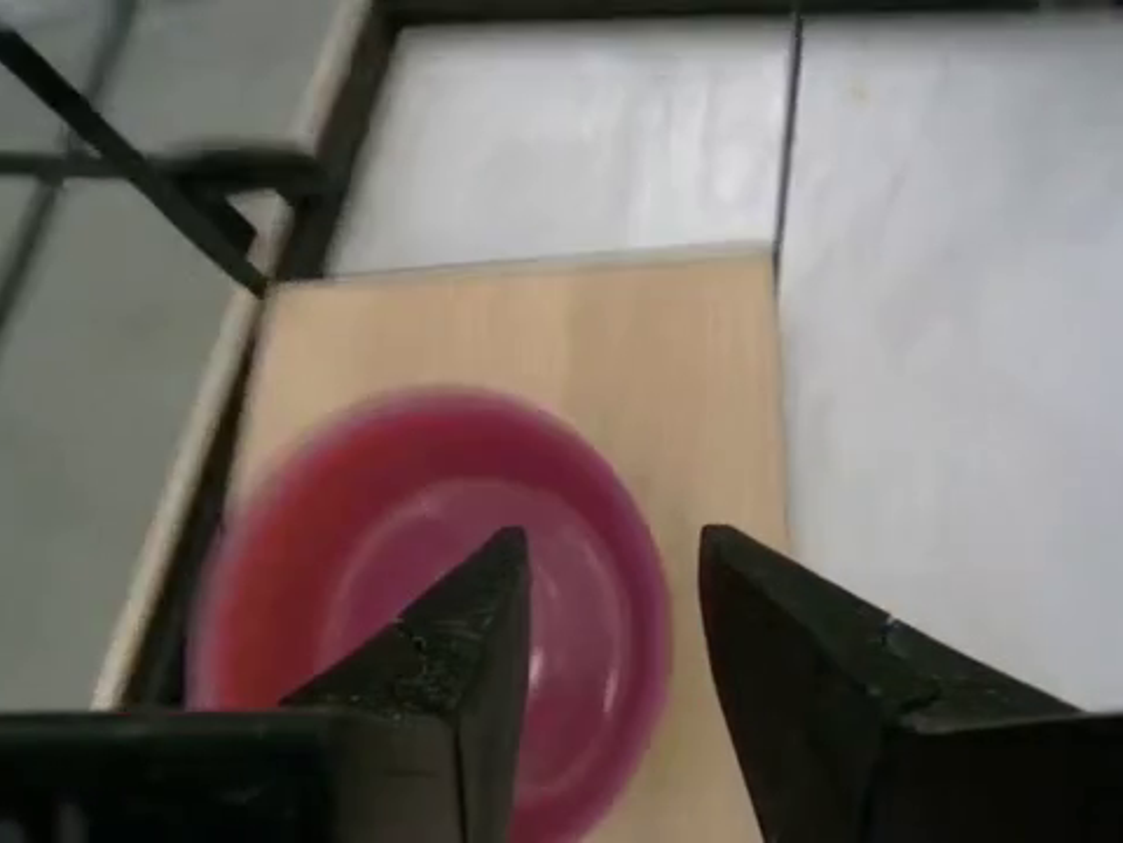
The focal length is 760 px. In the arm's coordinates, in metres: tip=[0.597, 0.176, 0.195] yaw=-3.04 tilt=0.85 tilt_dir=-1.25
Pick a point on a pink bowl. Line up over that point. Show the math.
Pink bowl: pixel (441, 464)
Where the gripper would land: (675, 662)
Gap right in the image ≈ -0.063 m
Gap up in the image ≈ 0.060 m
Image right, in the arm's axes = (cos(yaw), sin(yaw)) = (cos(-3.04), sin(-3.04)) = (-0.995, -0.101)
Image up, in the arm's axes = (-sin(yaw), cos(yaw)) = (0.101, -0.995)
Move = gap right * image right + gap up * image up = -0.063 * (-0.995, -0.101) + 0.060 * (0.101, -0.995) = (0.069, -0.053) m
Goal = tip + move = (0.597, 0.176) + (0.069, -0.053) = (0.666, 0.123) m
Distance to move = sqrt(0.069^2 + (-0.053)^2) = 0.087 m
Lined up before moving (within 0.02 m)? 0.087 >= 0.02, so no
